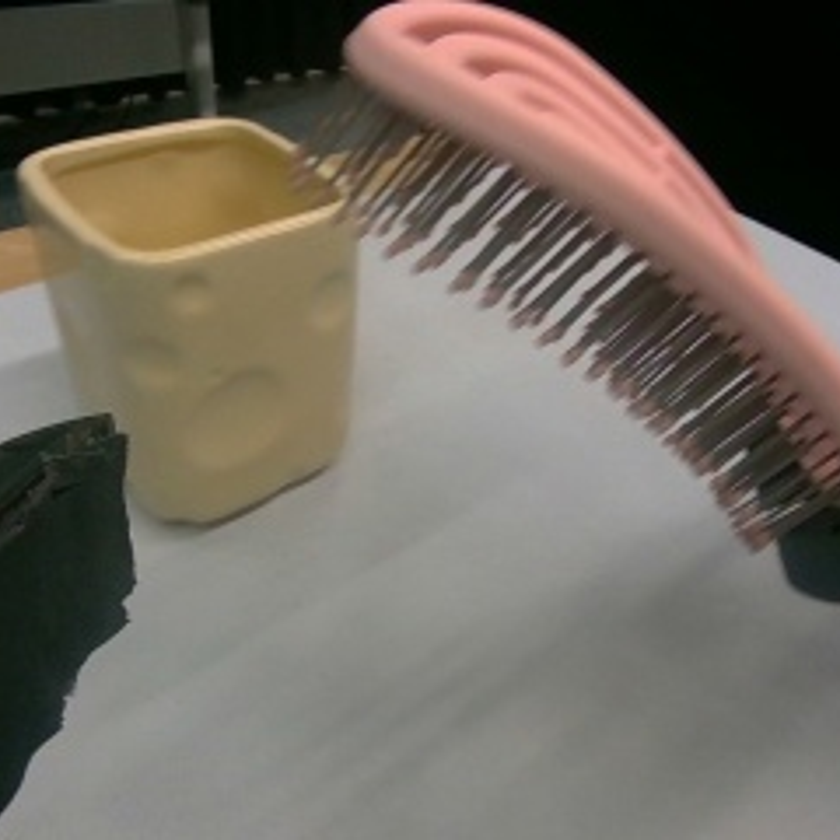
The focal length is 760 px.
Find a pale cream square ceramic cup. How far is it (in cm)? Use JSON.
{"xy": [197, 253], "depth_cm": 19.8}
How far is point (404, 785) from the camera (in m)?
0.210
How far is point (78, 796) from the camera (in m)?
0.198
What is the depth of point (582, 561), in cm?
27.6
